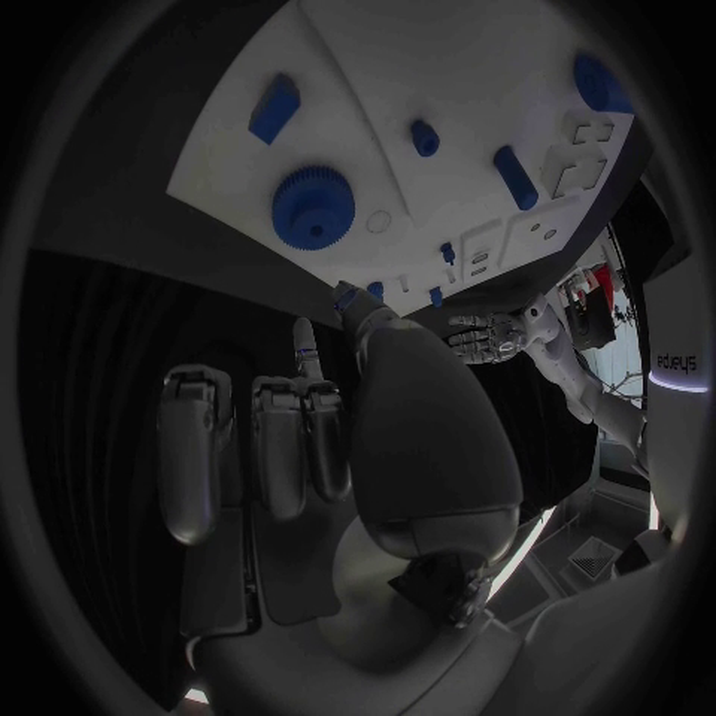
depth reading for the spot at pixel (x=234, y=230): 13 cm
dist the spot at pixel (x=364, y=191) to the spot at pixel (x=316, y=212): 4 cm
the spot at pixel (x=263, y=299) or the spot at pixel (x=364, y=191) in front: The spot at pixel (x=364, y=191)
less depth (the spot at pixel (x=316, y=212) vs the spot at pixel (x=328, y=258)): The spot at pixel (x=316, y=212)
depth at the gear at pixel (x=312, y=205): 11 cm
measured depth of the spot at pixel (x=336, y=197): 12 cm
